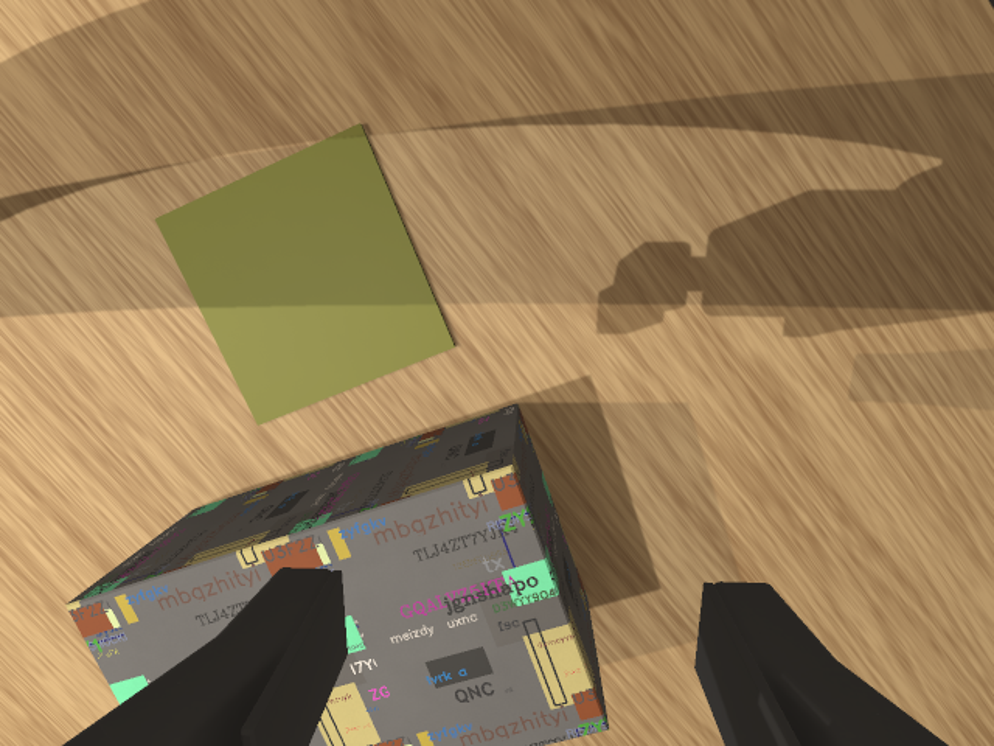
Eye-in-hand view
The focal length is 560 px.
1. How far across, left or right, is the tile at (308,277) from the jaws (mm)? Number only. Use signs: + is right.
-102
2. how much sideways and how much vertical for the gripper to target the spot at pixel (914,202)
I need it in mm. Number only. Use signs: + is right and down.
(170, -79)
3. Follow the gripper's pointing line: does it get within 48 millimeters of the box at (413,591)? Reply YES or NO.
NO
